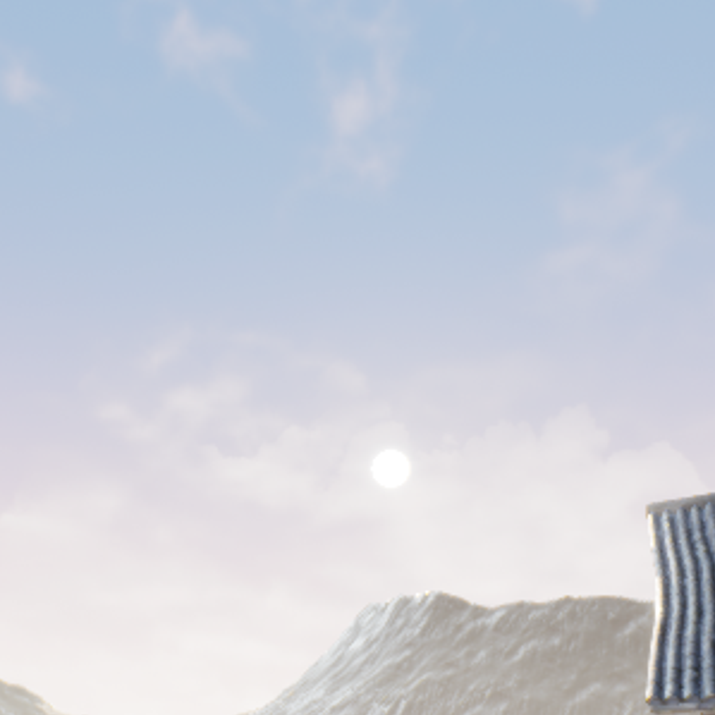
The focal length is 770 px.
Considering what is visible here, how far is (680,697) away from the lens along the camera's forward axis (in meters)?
7.63

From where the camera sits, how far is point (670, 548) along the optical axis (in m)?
10.1

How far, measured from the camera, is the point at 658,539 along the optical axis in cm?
1046

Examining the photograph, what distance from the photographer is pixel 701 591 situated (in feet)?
30.1
